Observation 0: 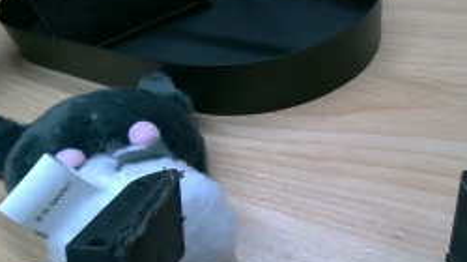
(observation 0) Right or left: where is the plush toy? Left
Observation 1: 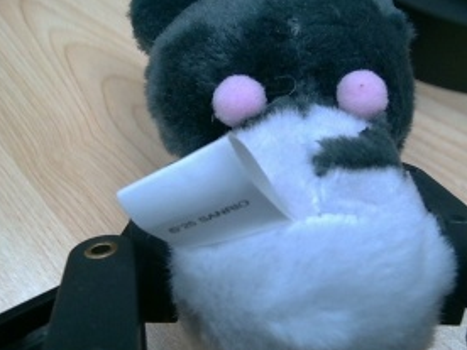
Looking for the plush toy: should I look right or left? Right
